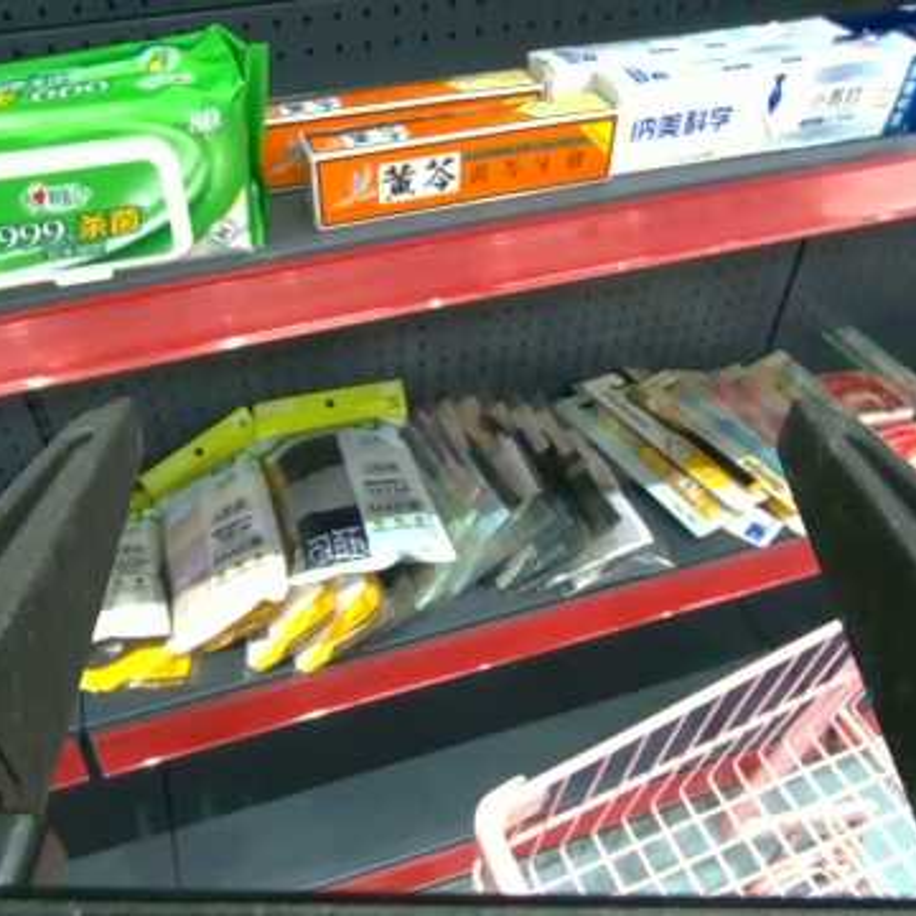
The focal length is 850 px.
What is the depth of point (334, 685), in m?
0.725
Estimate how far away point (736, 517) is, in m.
0.810
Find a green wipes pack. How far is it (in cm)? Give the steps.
Position in the image: (52, 169)
Edge pixels: (14, 64), (49, 280)
Size in the image = √((49 - 14)² + (280 - 64)²) = 219 px
Real size ≈ 10.1 cm
Depth = focal length · real size / size in the image = 850 · 10.1 / 219 = 39.2 cm
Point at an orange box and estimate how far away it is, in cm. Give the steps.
Position in the image: (390, 169)
Edge pixels: (311, 183), (612, 134)
Size in the image = √((612 - 311)² + (183 - 134)²) = 305 px
Real size ≈ 17.9 cm
Depth = focal length · real size / size in the image = 850 · 17.9 / 305 = 49.9 cm
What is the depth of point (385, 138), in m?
0.456
